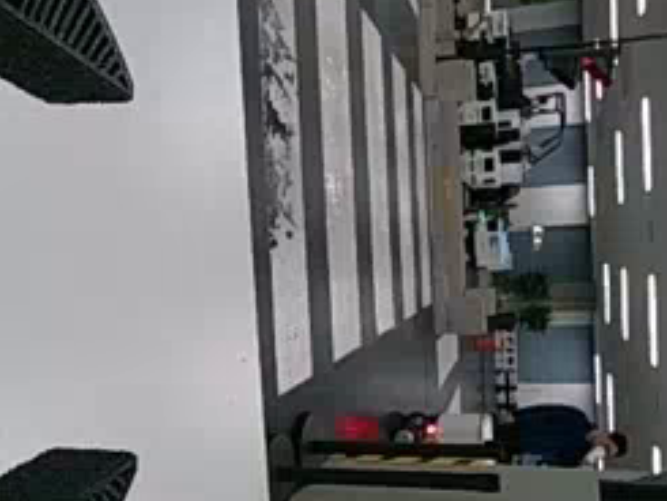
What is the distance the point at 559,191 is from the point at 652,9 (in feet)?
16.550

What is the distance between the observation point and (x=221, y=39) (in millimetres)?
566

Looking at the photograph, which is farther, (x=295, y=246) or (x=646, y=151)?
(x=646, y=151)

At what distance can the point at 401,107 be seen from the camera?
5294mm

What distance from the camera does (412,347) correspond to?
5286 mm

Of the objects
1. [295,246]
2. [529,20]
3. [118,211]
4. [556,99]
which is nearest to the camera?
[118,211]

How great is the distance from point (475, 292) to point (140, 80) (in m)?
8.005

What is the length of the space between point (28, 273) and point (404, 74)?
17.824 ft

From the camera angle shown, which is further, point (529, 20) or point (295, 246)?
point (529, 20)

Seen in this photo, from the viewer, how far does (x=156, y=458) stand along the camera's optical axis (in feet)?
1.425

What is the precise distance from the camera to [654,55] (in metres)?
7.172

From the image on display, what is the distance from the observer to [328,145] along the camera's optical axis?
128.75 inches

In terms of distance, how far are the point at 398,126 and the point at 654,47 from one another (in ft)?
13.852

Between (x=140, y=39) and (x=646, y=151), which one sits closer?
(x=140, y=39)

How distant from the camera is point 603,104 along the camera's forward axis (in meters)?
10.378

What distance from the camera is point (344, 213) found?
346.5 centimetres

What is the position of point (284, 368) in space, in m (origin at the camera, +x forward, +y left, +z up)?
(2.542, 0.209, -0.512)

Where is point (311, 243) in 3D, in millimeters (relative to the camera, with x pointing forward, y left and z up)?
(2941, 105, 31)

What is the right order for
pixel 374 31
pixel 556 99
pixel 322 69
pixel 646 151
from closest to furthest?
pixel 322 69 → pixel 374 31 → pixel 646 151 → pixel 556 99

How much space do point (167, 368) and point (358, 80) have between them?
367.5 cm

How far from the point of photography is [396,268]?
15.603 ft

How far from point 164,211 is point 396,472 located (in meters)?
1.938

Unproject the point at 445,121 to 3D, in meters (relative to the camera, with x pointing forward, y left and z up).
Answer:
(7.444, -1.406, 1.621)
